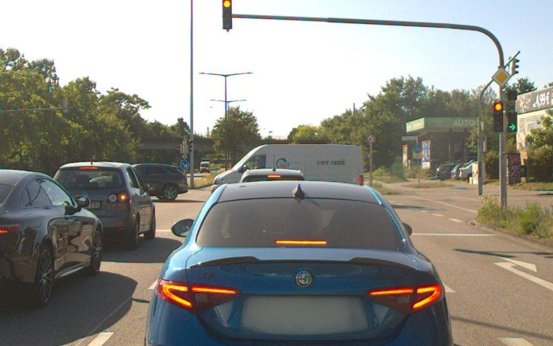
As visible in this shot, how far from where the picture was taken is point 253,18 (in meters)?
24.6

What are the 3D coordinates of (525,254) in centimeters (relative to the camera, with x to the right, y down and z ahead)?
(469, 146, 1619)

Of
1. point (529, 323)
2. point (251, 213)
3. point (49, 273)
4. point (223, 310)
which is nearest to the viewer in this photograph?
point (223, 310)

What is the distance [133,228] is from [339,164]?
75.4ft

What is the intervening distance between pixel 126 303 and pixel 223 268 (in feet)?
17.9

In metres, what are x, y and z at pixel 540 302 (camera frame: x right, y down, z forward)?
(3.17, 1.48, 10.31)

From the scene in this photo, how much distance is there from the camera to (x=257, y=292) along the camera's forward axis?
15.0 feet

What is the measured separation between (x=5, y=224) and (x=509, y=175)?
5002 cm

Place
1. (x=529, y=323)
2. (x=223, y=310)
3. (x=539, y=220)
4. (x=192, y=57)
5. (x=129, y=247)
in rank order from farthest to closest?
(x=192, y=57) → (x=539, y=220) → (x=129, y=247) → (x=529, y=323) → (x=223, y=310)

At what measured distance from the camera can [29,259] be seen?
873cm

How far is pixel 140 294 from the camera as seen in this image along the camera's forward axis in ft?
34.6

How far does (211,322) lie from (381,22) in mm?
20971

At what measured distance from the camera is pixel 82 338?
25.4 feet

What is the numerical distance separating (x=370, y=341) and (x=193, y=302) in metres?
0.97

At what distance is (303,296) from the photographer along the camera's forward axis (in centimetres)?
460

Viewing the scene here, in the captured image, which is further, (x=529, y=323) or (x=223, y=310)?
(x=529, y=323)

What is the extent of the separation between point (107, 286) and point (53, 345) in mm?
3678

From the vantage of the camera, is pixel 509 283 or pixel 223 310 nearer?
pixel 223 310

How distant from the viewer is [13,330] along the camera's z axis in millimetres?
8319

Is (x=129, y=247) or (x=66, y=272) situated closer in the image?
(x=66, y=272)

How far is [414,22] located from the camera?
80.9ft

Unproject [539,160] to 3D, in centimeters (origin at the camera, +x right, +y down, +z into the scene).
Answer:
(1668, -72, 5437)

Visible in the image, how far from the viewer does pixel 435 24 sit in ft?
80.9
